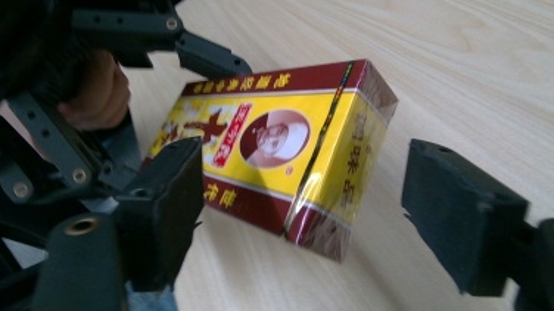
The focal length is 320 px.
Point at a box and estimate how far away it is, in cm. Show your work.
Pixel: (290, 123)
Opposite edges: (240, 219), (302, 68)
Apparent span = sqrt((302 - 240)^2 + (219 - 68)^2) = 163 px
True span ≈ 5.9 cm
Distance from the camera = focal length * true span / apparent span = 320 * 5.9 / 163 = 11.6 cm
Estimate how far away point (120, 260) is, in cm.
5.8
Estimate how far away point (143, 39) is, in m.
0.154
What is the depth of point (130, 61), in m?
0.187
